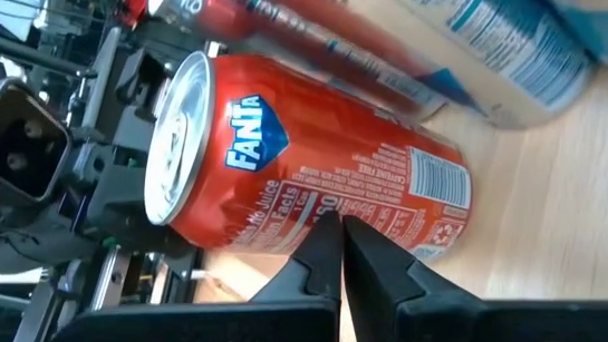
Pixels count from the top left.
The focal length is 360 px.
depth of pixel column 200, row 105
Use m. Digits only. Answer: 0.101
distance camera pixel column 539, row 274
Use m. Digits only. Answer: 0.132
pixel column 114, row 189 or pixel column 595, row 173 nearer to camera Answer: pixel column 595, row 173
